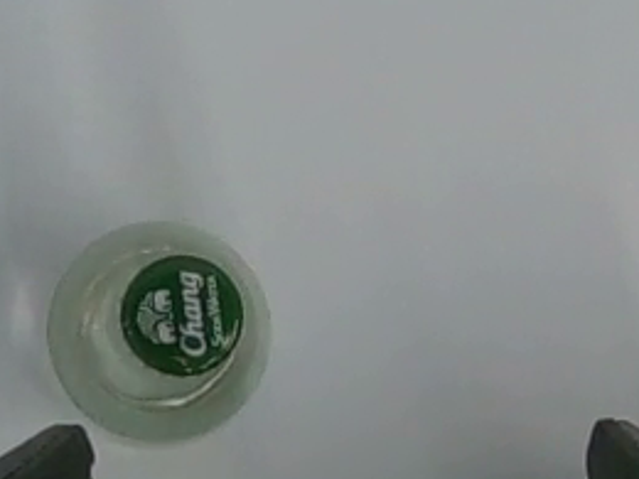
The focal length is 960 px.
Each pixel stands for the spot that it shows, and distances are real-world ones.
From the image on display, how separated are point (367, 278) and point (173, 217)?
8.2 centimetres

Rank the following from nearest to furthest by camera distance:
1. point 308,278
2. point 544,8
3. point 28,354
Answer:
point 28,354 → point 308,278 → point 544,8

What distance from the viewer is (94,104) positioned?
38.0 centimetres

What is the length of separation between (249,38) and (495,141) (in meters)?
0.114

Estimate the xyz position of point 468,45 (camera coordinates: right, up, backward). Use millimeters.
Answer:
(65, 84, -426)

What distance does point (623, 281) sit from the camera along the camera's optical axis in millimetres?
427

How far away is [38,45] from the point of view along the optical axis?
37.9 centimetres

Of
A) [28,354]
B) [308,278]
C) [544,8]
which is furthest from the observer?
[544,8]

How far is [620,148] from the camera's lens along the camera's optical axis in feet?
1.434

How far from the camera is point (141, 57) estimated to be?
0.388 meters

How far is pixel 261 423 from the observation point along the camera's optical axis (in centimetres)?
37.6

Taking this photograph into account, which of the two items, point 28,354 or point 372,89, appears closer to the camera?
point 28,354

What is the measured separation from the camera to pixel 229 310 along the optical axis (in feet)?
0.701

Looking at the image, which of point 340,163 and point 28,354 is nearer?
point 28,354

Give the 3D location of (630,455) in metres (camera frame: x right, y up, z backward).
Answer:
(0.041, -0.029, -0.123)

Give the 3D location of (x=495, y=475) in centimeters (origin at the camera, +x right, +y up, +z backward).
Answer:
(7.5, -10.0, -39.7)

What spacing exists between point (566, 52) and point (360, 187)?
11.9 cm

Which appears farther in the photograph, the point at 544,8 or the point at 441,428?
the point at 544,8

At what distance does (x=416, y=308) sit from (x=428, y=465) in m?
0.066

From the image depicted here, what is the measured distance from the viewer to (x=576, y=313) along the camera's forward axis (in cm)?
41.8

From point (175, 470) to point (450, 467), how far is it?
4.48 inches

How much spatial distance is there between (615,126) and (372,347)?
6.10 inches

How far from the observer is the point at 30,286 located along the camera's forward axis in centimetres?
36.3
